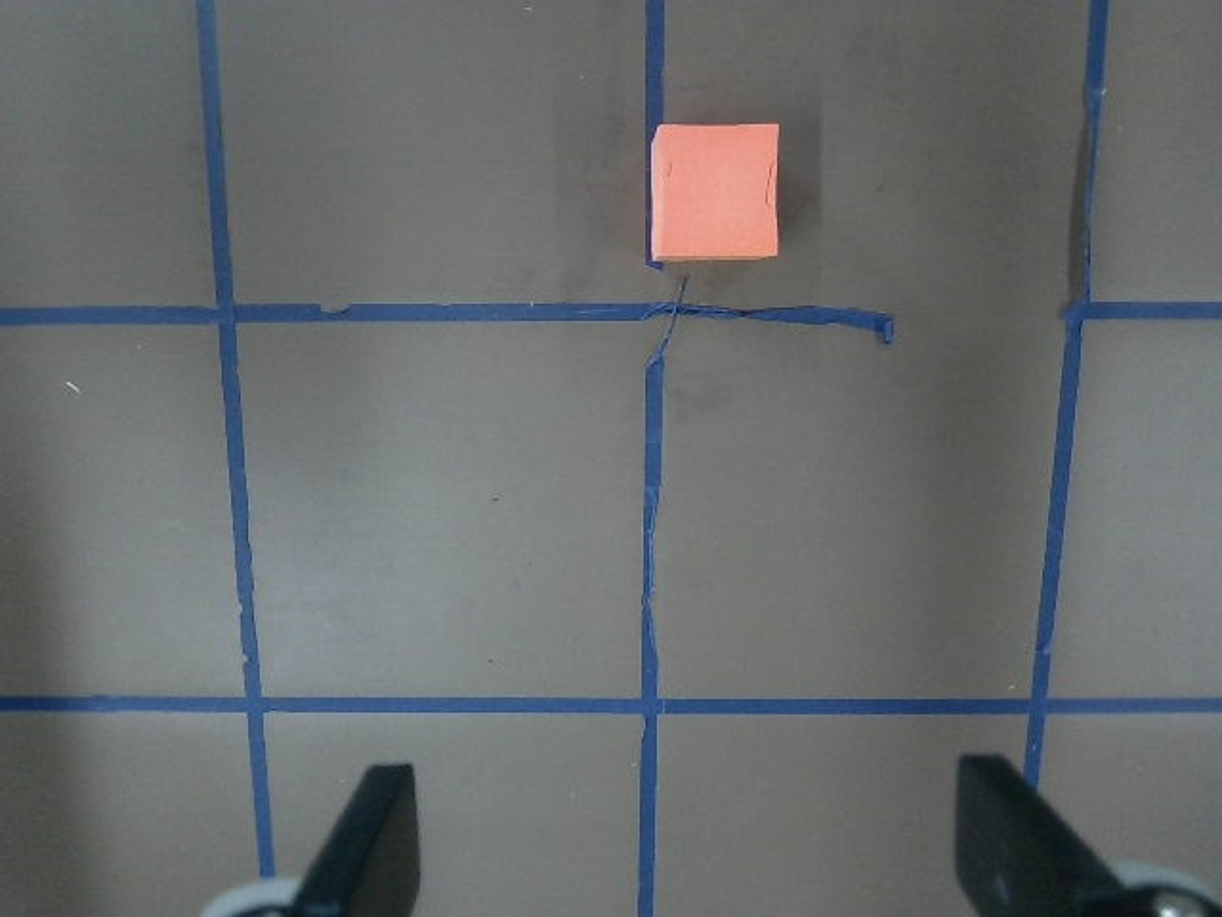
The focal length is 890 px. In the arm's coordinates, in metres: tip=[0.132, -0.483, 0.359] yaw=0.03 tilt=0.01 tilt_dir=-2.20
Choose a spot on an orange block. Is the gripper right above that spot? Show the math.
Orange block: pixel (715, 170)
Spot straight below the gripper: (642, 492)
Gap right in the picture ~ 0.037 m
Gap up in the picture ~ 0.168 m
Picture right, in the arm's axes = (cos(yaw), sin(yaw)) = (cos(0.03), sin(0.03)) = (1.000, 0.030)
Picture up, in the arm's axes = (-sin(yaw), cos(yaw)) = (-0.030, 1.000)
Move = gap right * picture right + gap up * picture up = 0.037 * (1.000, 0.030) + 0.168 * (-0.030, 1.000) = (0.032, 0.169) m
New position = tip + move = (0.132, -0.483) + (0.032, 0.169) = (0.164, -0.314) m
Length of the move = sqrt(0.032**2 + 0.169**2) = 0.172 m
Lined up (within 0.02 m)? 0.172 >= 0.02, so no
